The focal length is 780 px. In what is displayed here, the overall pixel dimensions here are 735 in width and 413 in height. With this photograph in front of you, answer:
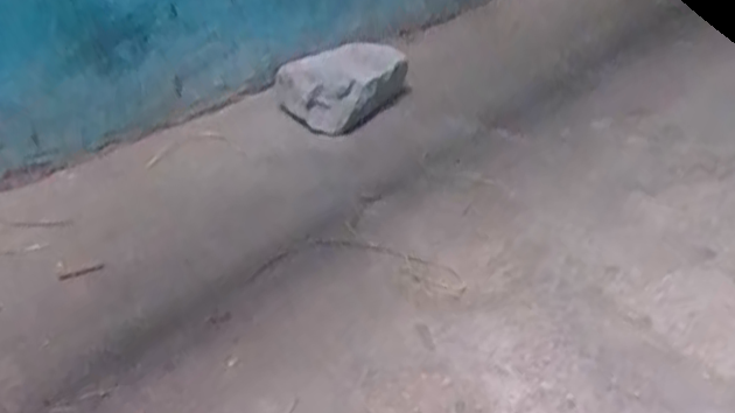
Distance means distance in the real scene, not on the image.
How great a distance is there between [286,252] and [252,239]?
0.154 feet

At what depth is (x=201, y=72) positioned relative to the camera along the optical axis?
120.5 centimetres

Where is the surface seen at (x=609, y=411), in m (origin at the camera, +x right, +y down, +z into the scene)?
(0.235, 0.199, 0.760)

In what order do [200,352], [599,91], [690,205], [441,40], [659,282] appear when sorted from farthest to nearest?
[441,40] → [599,91] → [690,205] → [659,282] → [200,352]

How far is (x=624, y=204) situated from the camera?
1.053 metres

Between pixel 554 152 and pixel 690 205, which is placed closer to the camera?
pixel 690 205

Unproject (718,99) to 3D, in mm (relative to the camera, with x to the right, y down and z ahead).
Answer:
(556, -169, 1240)

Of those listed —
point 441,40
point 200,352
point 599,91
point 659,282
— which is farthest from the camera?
point 441,40

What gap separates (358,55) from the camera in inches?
46.93

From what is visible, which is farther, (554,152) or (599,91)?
(599,91)

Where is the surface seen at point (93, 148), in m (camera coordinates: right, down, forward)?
(-0.398, -0.084, 1.138)

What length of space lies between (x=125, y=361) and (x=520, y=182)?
22.84 inches

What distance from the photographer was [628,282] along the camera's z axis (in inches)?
36.14

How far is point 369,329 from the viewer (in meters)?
0.849

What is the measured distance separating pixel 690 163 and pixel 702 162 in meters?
0.020

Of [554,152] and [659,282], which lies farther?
[554,152]

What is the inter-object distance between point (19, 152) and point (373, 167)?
46.8cm

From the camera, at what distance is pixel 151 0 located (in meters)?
1.119

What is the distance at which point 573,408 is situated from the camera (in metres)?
0.759

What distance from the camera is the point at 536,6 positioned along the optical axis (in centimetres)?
154.1

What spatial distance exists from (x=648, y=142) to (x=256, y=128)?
1.938 ft

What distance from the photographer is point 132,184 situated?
1049 millimetres

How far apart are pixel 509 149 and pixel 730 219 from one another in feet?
1.026
